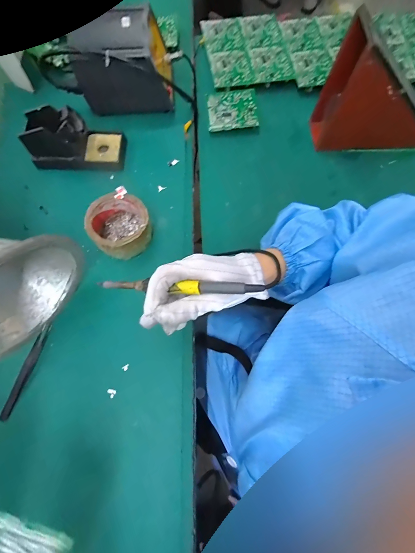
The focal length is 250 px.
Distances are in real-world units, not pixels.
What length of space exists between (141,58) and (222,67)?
8.18 inches

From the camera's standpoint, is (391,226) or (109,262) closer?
(391,226)

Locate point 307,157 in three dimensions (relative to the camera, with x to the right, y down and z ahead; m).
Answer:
(0.190, -0.225, 0.479)

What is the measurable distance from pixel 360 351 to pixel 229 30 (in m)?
0.703

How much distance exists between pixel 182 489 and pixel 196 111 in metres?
0.629

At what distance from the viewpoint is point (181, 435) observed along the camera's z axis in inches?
13.07

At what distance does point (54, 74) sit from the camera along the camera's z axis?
0.435 meters

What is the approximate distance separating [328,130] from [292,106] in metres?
0.118

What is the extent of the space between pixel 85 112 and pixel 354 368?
0.584 meters

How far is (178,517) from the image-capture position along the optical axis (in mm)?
303

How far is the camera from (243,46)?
54.1 cm

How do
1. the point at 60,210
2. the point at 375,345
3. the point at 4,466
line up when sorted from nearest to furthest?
the point at 375,345 → the point at 4,466 → the point at 60,210

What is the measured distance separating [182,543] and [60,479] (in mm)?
168

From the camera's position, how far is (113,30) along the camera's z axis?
40.3 centimetres

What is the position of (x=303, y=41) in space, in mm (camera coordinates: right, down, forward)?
(209, -510, 548)

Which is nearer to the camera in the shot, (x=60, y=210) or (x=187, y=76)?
(x=60, y=210)

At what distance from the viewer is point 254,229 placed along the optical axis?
19.73 inches

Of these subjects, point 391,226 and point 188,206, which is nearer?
point 391,226

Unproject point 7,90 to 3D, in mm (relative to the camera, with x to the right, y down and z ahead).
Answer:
(-377, -351, 477)

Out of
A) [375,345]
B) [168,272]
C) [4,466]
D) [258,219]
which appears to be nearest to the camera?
[375,345]

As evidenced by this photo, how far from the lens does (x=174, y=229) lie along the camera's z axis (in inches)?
16.42

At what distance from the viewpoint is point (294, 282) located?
0.326 metres

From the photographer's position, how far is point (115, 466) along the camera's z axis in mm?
330
